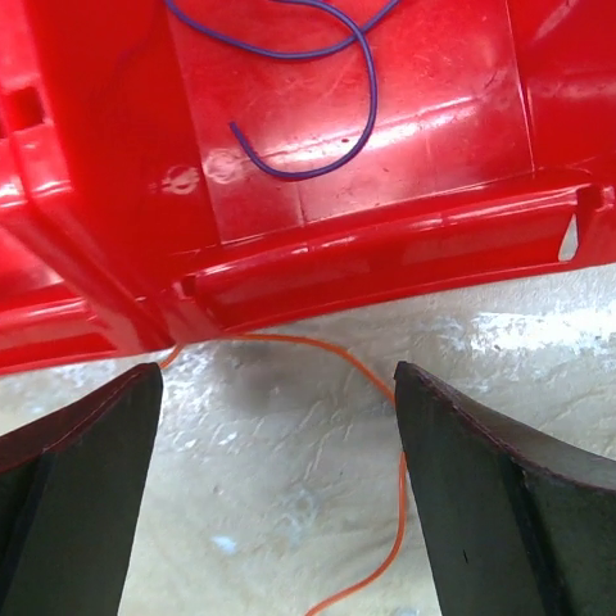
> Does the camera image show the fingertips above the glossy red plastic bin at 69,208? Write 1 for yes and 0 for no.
0
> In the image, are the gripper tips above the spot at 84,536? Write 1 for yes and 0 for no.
1
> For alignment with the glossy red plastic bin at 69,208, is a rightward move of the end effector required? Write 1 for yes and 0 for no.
0
